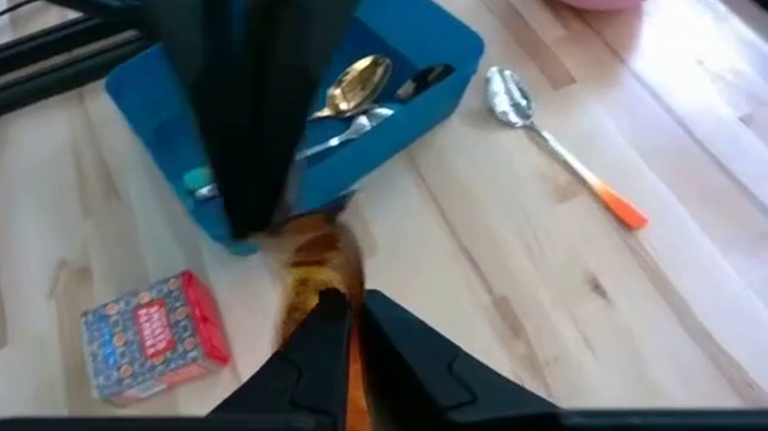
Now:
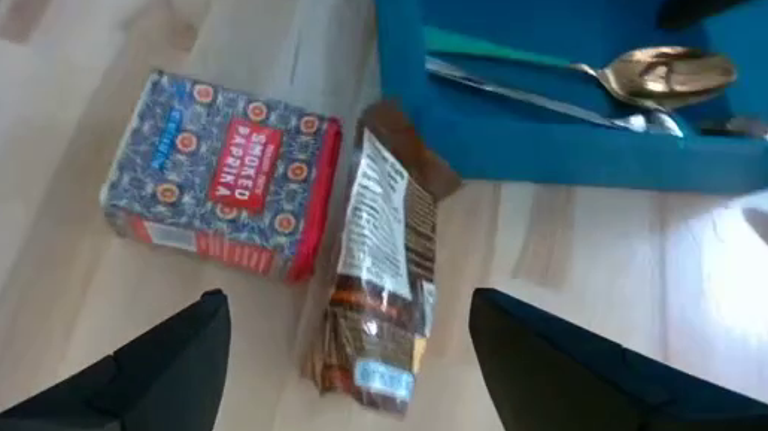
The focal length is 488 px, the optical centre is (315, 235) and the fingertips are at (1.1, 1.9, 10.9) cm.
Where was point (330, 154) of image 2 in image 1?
[192, 291]
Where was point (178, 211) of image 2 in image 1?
[135, 376]
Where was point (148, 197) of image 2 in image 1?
[117, 380]
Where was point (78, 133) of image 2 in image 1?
[64, 373]
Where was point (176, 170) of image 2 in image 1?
[123, 356]
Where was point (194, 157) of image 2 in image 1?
[128, 343]
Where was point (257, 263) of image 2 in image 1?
[197, 370]
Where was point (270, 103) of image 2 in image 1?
[149, 287]
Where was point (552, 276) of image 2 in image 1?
[371, 247]
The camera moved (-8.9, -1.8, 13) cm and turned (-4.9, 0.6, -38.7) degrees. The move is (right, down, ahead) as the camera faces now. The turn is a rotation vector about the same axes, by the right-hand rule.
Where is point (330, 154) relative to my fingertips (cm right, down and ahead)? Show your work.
In image 1: (192, 291)
Lens distortion: small
With the camera's turn undone = (192, 291) rotated by (4.9, -0.6, 38.7) degrees = (192, 161)
Shift in x = 192 − 330 = -138 px
Pixels from centre = 192 − 315 = -123 px
Depth = (focal length × move right − pixels from centre × move ahead) / shift = (488 × (-8.9) − (-123) × 13) / (-138) = (-4343.2 − (-1599)) / (-138) = -2744.2 / (-138) = 19.9 cm
Right of the camera = (x − centre x) × depth / focal length = (330 − 315) × 19.9 / 488 = 0.6 cm
Down from the camera = (y − centre y) × depth / focal length = (154 − 235) × 19.9 / 488 = -3.3 cm
Offset = (right, down, depth) − fingertips = (0.6, -3.3, 19.9) − (1.1, 1.9, 10.9) = (-0.5, -5.2, 9.0) cm
Would closing now pinch that exact spot? no
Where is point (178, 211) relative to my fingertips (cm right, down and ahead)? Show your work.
In image 1: (135, 376)
Lens distortion: small
With the camera's turn undone = (135, 376) rotated by (4.9, -0.6, 38.7) degrees = (96, 192)
Shift in x = 96 − 178 = -82 px
Pixels from centre = 96 − 315 = -219 px
Depth = (focal length × move right − pixels from centre × move ahead) / shift = (488 × (-8.9) − (-219) × 13) / (-82) = (-4343.2 − (-2847)) / (-82) = -1496.2 / (-82) = 18.2 cm
Right of the camera = (x − centre x) × depth / focal length = (178 − 315) × 18.2 / 488 = -5.1 cm
Down from the camera = (y − centre y) × depth / focal length = (211 − 235) × 18.2 / 488 = -0.9 cm
Offset = (right, down, depth) − fingertips = (-5.1, -0.9, 18.2) − (1.1, 1.9, 10.9) = (-6.2, -2.8, 7.3) cm
Would closing now pinch that exact spot? no
